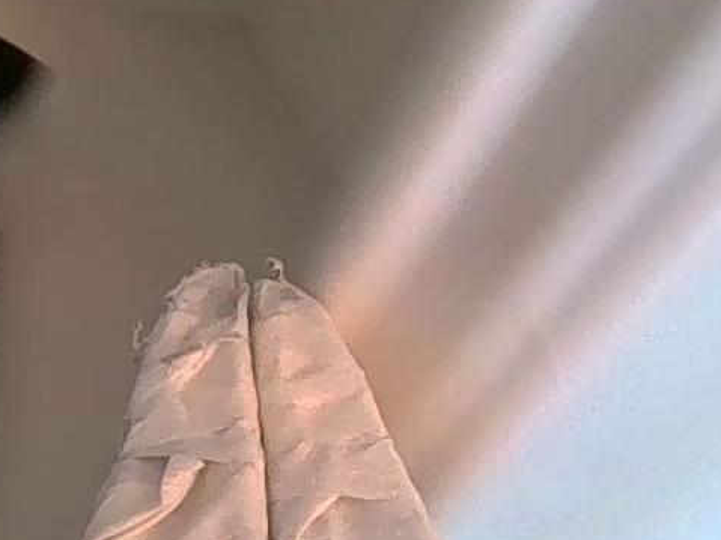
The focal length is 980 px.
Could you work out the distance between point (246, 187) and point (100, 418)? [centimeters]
That's roughly 23.5 centimeters.
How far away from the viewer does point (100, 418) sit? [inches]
Roughly 18.4 inches from the viewpoint.
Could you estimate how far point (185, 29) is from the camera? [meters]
Looks like 0.774 meters.
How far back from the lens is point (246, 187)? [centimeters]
Its depth is about 65.7 centimeters.
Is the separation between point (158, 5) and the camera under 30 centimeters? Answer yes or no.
no
